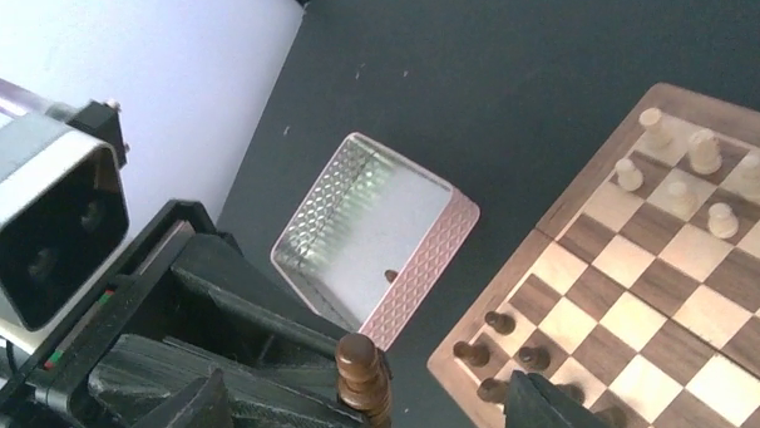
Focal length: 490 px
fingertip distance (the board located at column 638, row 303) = 29.3 cm
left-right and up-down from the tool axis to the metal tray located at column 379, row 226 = right: 1.7 cm / down: 15.7 cm
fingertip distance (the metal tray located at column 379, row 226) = 43.4 cm
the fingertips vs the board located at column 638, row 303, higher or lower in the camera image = lower
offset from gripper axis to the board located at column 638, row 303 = right: 18.2 cm / down: 11.3 cm
